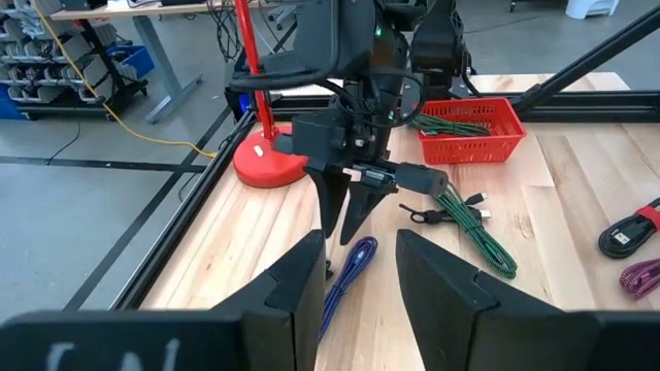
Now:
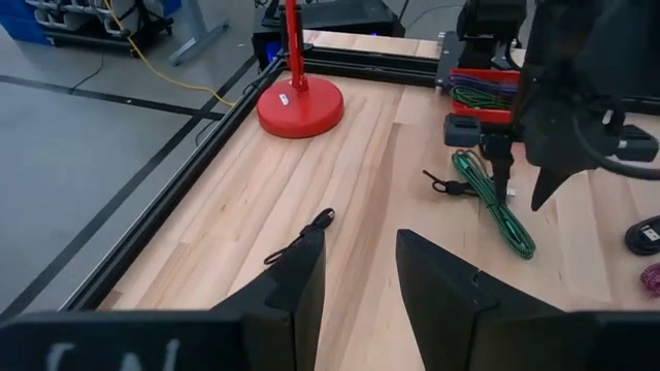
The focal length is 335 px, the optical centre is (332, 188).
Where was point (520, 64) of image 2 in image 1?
[479, 89]
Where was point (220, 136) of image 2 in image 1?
[202, 191]
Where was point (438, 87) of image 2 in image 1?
[404, 121]
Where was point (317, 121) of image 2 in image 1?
[292, 168]
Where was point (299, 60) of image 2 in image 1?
[269, 113]
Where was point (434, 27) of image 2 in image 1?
hidden
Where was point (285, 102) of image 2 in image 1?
[259, 154]
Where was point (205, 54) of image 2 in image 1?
[181, 109]
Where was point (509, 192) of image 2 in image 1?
[484, 214]
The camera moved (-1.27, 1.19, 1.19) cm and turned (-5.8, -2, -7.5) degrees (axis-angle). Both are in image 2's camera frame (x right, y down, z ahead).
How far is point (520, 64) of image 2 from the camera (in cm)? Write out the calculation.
Same point in image 1: (479, 89)
Lens distortion: small
With the camera's turn undone = (479, 89) rotated by (5.8, 2, 7.5) degrees = (513, 71)
Parallax in x = 513 − 520 = -7 px, too small to triangulate
Depth by eye ≈ 64.3 cm
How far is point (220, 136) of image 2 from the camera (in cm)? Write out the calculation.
Same point in image 1: (202, 191)
Lens distortion: small
With the camera's turn undone = (202, 191) rotated by (5.8, 2, 7.5) degrees = (217, 141)
Parallax in y = 141 − 136 = 5 px, too small to triangulate
Depth by eye ≈ 52.5 cm
